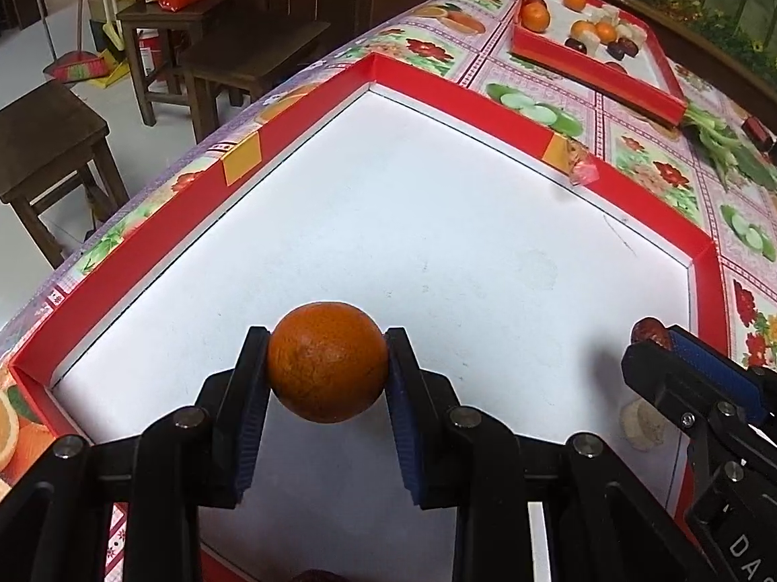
open gripper how much for the round brown fruit @ <325, 351> (m)?
Just about 0.03 m.

Depth of the round brown fruit @ <325, 351> from the viewer (m)?
Roughly 0.10 m.

How far would I have to move to get from the round brown fruit @ <325, 351> to the large red-rimmed tray @ <75, 321> in a straight line (m)?
approx 0.10 m

